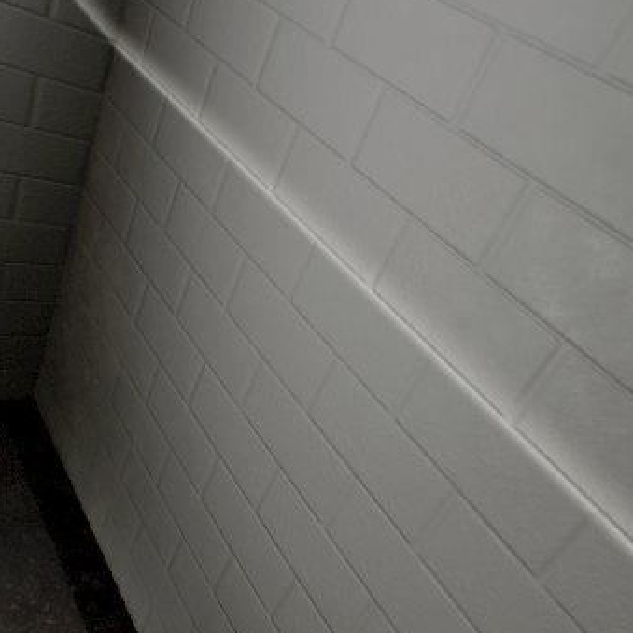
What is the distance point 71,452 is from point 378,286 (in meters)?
1.72

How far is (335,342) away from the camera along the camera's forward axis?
1276mm

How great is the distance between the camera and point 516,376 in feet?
3.11

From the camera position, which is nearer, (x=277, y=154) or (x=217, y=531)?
(x=277, y=154)

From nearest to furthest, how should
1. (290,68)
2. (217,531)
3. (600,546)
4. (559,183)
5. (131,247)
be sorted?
(600,546) → (559,183) → (290,68) → (217,531) → (131,247)

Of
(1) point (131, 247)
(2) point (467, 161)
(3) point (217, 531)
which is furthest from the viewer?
(1) point (131, 247)

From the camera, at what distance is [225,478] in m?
1.58

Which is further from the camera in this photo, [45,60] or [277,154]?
[45,60]

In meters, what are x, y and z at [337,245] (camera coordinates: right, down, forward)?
(0.05, -0.14, 1.28)

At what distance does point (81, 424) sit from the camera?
2.32 m

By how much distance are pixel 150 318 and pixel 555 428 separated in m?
1.35

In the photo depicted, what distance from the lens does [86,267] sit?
2.27 metres

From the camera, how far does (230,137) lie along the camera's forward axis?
159 centimetres

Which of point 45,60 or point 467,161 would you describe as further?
point 45,60

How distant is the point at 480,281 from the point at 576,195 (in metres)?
0.20

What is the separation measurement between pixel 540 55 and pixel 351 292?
54 cm

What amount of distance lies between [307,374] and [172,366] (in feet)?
1.99

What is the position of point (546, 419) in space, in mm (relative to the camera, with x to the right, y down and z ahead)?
(365, 165, 905)

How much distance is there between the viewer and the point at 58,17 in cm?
196

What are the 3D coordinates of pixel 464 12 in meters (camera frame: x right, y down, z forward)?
(0.26, -0.51, 1.06)

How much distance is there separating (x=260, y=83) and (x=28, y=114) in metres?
0.97

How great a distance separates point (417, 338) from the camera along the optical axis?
111cm

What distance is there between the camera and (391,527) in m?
1.14
